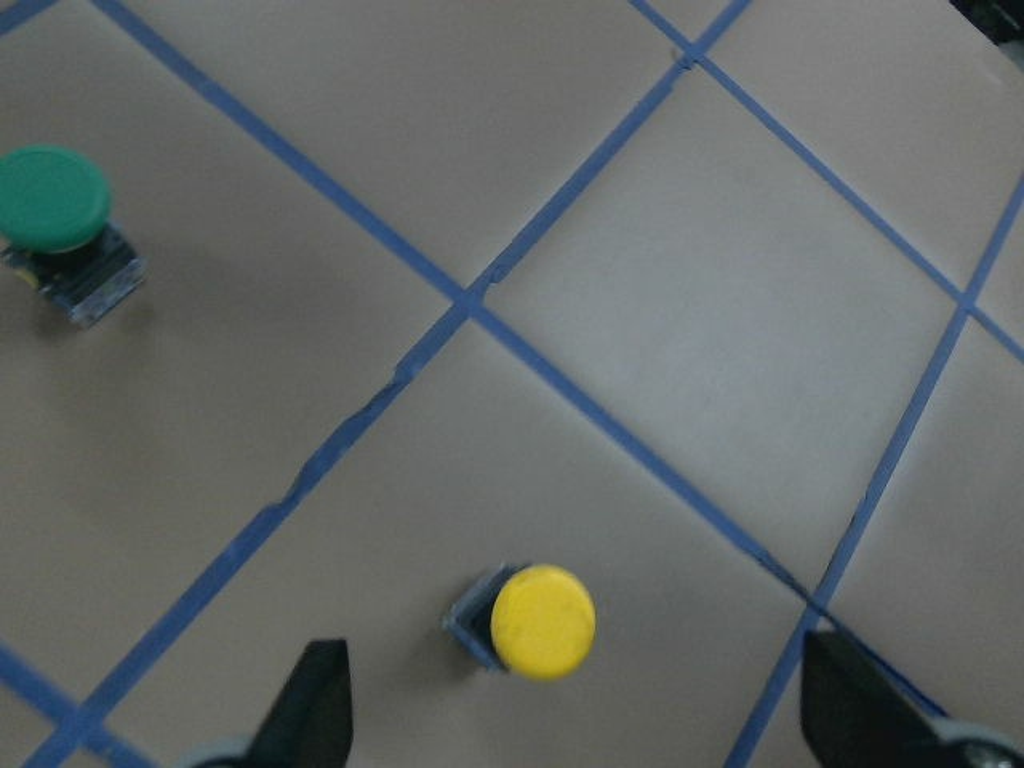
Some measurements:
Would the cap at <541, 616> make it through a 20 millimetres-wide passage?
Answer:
No
